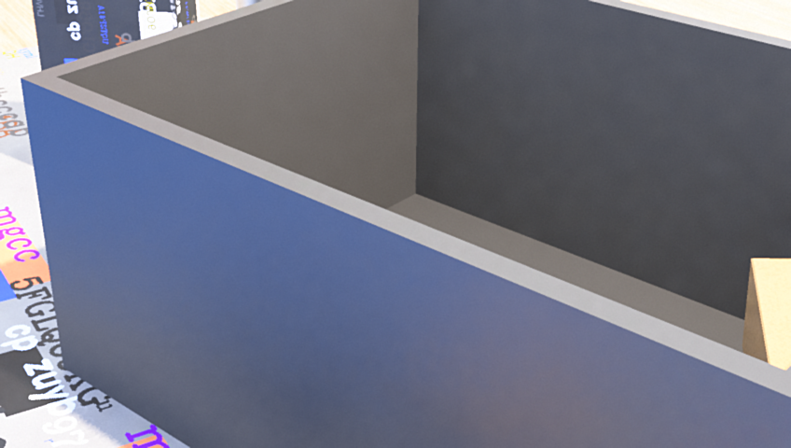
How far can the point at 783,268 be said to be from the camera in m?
0.613

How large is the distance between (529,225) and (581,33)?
0.461 ft

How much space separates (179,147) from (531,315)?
0.184 meters

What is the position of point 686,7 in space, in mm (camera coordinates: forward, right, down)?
(3291, 792, -591)

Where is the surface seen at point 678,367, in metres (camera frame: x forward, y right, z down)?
(0.383, 0.090, 0.045)

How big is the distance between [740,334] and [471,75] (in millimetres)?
234

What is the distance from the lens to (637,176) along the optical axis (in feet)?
2.362

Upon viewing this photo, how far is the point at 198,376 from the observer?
57.6cm

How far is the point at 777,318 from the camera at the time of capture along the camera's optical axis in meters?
0.580

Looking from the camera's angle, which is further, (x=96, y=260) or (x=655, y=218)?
(x=655, y=218)

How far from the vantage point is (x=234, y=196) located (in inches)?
19.89

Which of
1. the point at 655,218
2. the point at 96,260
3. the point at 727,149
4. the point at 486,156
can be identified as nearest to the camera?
the point at 96,260

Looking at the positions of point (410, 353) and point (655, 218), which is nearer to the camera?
point (410, 353)

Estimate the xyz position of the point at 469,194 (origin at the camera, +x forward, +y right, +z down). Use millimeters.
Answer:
(816, 50, -20)

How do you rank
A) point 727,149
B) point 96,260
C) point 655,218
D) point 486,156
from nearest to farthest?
1. point 96,260
2. point 727,149
3. point 655,218
4. point 486,156

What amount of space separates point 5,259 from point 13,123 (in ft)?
0.740

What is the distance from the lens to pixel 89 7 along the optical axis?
81.6cm

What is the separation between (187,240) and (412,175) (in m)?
0.321

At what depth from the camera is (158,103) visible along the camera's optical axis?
642mm

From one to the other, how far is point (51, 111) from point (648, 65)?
32.9cm

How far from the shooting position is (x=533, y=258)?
77.0 cm

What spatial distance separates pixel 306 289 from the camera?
49.6 cm

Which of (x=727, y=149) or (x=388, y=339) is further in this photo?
(x=727, y=149)
